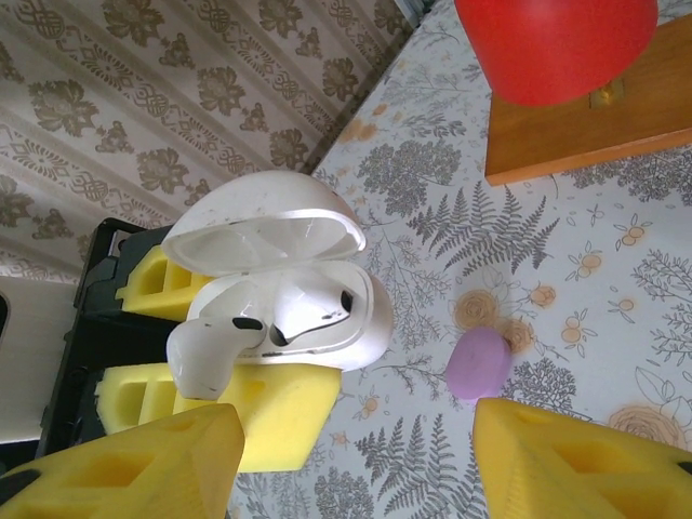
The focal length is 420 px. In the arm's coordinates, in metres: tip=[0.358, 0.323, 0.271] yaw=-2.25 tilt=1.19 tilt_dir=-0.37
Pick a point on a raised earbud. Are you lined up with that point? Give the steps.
Raised earbud: at (211, 350)
Going straight down, the gripper lands at: (603, 512)
Gap right in the image ≈ -0.014 m
Gap up in the image ≈ 0.009 m
Image right, in the arm's axes = (cos(yaw), sin(yaw)) = (cos(-2.25), sin(-2.25)) = (-0.628, -0.778)
Image up, in the arm's axes = (-sin(yaw), cos(yaw)) = (0.778, -0.628)
Move = gap right × image right + gap up × image up = -0.014 × (-0.628, -0.778) + 0.009 × (0.778, -0.628) = (0.016, 0.005) m
Goal = tip + move = (0.358, 0.323) + (0.016, 0.005) = (0.374, 0.328) m
Length of the move = √(0.016² + 0.005²) = 0.017 m
Lined up (within 0.02 m)? 0.017 < 0.02, so yes
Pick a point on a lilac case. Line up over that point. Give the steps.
Lilac case: at (478, 362)
Going straight down, the gripper lands at: (603, 512)
Gap right in the image ≈ -0.048 m
Gap up in the image ≈ 0.100 m
Image right, in the arm's axes = (cos(yaw), sin(yaw)) = (cos(-2.25), sin(-2.25)) = (-0.628, -0.778)
Image up, in the arm's axes = (-sin(yaw), cos(yaw)) = (0.778, -0.628)
Move = gap right × image right + gap up × image up = -0.048 × (-0.628, -0.778) + 0.100 × (0.778, -0.628) = (0.108, -0.025) m
Goal = tip + move = (0.358, 0.323) + (0.108, -0.025) = (0.466, 0.298) m
Length of the move = √(0.108² + (-0.025)²) = 0.111 m
Lined up to begin with (within 0.02 m)? 0.111 ≥ 0.02, so no
